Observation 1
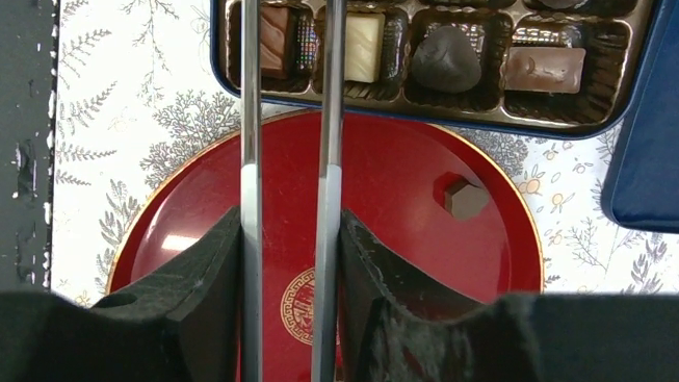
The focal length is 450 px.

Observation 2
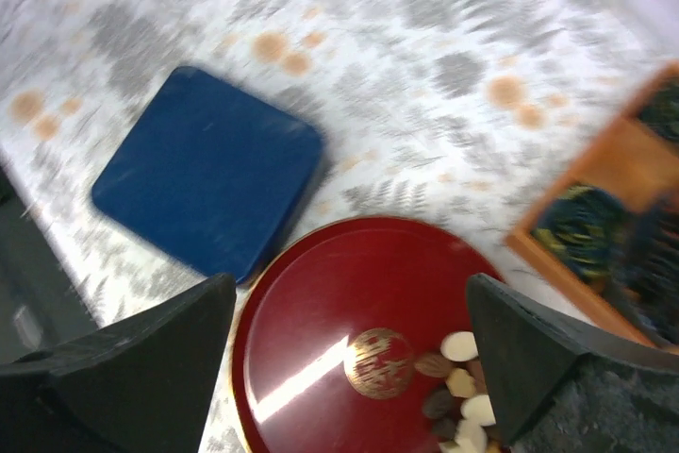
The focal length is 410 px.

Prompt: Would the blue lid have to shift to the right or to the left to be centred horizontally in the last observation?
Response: right

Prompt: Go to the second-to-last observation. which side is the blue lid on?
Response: right

